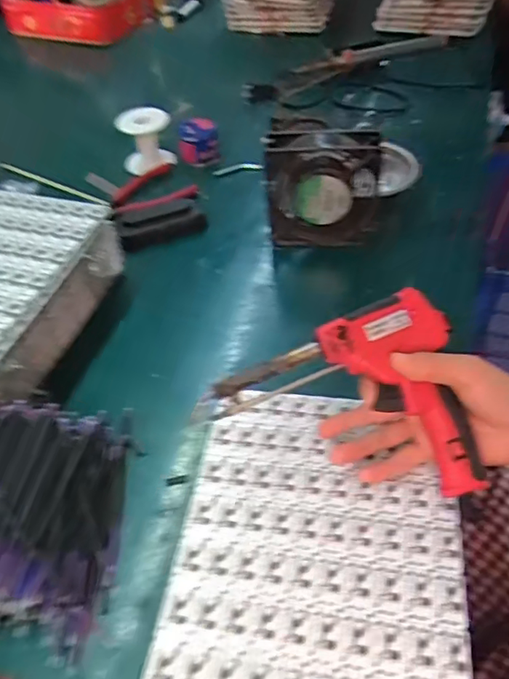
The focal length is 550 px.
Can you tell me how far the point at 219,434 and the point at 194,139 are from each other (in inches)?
17.49

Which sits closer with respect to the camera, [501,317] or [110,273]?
[110,273]

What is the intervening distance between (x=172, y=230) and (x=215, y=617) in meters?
0.426

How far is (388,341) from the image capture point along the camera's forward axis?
40.0cm

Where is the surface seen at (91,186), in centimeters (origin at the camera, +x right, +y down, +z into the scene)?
(-21.4, -20.1, 72.2)

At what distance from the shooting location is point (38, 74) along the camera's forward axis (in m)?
1.109

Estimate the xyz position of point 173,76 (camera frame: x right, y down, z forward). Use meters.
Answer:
(-0.152, -0.493, 1.028)

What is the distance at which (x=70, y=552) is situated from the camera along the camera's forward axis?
1.288 feet

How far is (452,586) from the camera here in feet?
1.209

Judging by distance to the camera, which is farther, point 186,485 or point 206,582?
point 186,485

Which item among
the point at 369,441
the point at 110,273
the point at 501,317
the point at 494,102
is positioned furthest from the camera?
the point at 501,317

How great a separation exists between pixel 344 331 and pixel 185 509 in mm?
182

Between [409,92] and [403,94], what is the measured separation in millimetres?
13

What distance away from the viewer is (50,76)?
3.700 feet

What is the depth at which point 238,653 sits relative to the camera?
0.351 metres

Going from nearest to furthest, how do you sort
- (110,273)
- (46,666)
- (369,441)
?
(46,666) → (369,441) → (110,273)

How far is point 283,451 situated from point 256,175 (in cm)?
42.2

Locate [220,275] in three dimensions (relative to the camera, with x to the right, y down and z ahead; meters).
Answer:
(-0.037, -0.070, 0.603)

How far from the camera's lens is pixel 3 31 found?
42.49 inches

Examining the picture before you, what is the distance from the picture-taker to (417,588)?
37.0 centimetres

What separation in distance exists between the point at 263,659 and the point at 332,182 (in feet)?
1.411

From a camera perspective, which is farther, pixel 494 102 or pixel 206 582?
pixel 494 102

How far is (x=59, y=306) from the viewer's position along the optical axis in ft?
1.742
